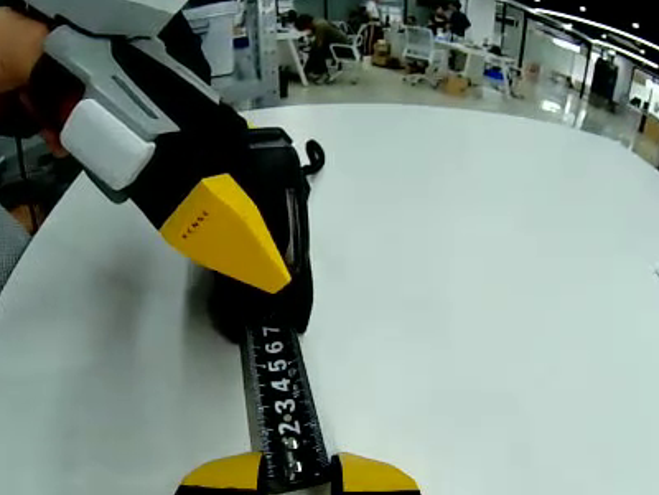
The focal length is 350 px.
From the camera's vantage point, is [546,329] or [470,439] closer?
[470,439]

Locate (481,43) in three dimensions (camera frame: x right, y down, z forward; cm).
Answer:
(228.5, -304.8, 418.2)

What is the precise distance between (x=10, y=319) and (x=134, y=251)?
0.107 meters

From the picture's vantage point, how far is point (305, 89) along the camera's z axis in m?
3.499

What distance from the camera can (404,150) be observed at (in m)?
0.370

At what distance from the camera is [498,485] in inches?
4.27

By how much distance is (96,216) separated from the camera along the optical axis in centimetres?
25.8

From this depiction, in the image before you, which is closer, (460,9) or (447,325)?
(447,325)

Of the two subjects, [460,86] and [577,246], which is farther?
[460,86]

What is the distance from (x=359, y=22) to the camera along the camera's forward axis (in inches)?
171.15

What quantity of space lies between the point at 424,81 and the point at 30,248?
4532 millimetres

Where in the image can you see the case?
[297, 282]

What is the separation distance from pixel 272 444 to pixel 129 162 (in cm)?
10.5

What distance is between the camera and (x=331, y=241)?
23.1 centimetres

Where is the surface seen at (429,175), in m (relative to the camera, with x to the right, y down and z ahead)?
(0.096, -0.070, 0.323)

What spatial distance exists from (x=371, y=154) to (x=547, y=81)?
5.357 meters

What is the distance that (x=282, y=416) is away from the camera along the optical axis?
120 mm

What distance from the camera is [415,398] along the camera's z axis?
144 millimetres
